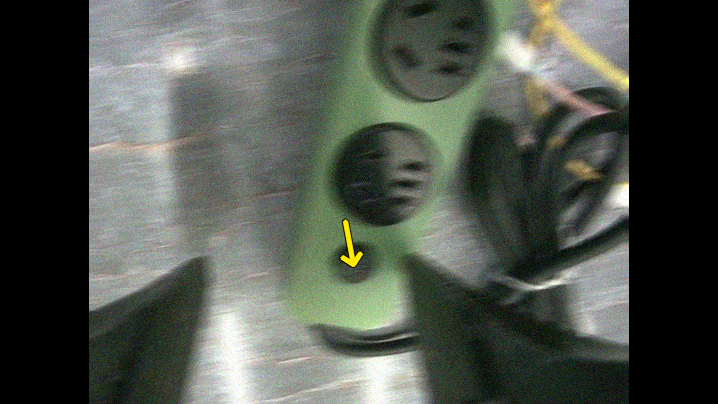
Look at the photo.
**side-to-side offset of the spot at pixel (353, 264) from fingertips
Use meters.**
right 0.018

